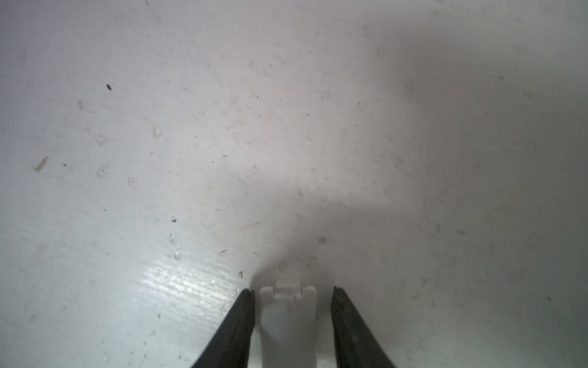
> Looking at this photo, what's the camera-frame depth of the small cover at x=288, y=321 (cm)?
9.0 cm
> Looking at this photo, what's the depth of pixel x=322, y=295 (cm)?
9.9 cm
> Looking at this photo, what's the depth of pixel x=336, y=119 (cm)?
9.8 cm
